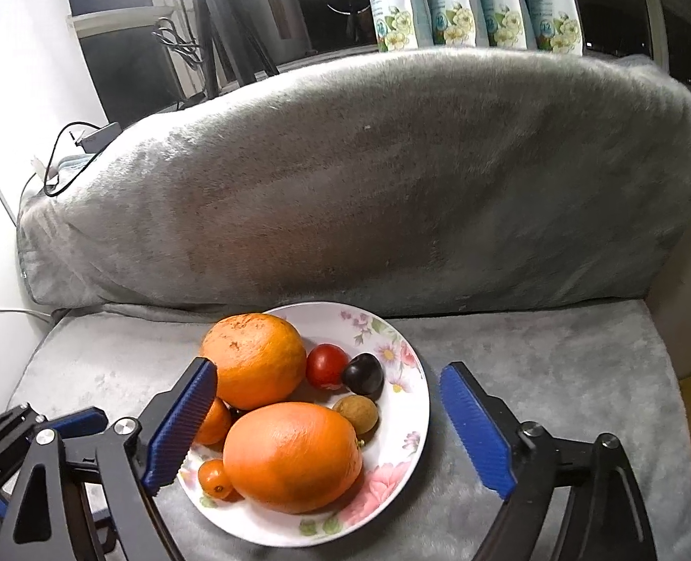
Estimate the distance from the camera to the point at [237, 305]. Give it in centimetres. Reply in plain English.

The point at [237, 305] sits about 27.6 cm away.

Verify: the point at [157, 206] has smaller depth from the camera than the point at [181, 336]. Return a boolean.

True

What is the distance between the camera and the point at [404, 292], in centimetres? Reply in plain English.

Somewhere near 23.6 cm.

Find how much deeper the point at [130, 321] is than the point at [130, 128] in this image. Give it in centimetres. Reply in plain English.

by 12.4 cm

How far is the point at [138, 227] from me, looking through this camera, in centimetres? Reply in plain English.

It's roughly 21.9 cm from the lens.

